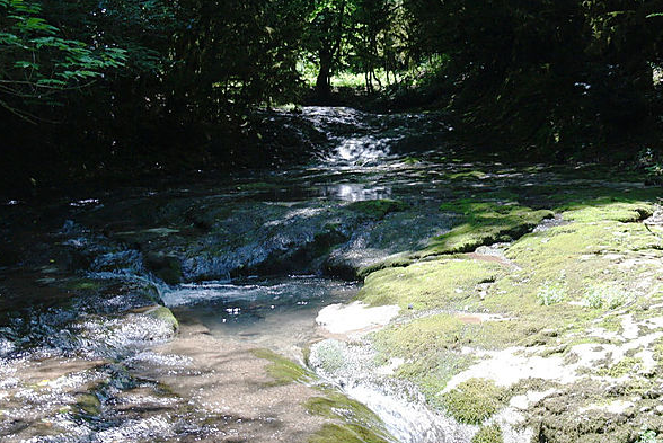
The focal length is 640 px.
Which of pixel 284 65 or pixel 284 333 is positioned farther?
pixel 284 65

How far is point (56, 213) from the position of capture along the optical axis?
9558 mm

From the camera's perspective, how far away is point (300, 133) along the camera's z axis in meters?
16.1

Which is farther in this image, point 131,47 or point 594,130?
point 594,130

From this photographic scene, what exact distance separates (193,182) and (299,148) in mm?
4047

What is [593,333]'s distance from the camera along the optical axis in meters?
3.77

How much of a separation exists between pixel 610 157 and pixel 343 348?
850 centimetres

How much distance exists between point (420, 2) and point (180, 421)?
14040mm

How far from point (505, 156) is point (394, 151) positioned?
9.51 ft

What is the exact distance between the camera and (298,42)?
14.7 m

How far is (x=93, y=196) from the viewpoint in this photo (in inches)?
426

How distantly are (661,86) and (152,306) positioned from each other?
32.9ft

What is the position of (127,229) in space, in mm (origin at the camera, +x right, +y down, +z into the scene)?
(-2684, 96, 8471)

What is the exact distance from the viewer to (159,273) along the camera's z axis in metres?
7.30

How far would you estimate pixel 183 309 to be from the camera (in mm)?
6363

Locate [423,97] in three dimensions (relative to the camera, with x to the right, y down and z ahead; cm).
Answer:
(294, -397, 2011)

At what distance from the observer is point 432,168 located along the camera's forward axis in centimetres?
1248

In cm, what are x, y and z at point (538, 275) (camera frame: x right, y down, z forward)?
(164, 42, 504)

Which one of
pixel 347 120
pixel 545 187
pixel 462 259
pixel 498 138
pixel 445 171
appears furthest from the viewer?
pixel 347 120

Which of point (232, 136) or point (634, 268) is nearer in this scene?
point (634, 268)

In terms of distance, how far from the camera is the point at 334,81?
26160mm

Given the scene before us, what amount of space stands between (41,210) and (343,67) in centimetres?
1371

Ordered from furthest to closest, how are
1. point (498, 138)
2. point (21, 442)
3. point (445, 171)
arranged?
point (498, 138), point (445, 171), point (21, 442)
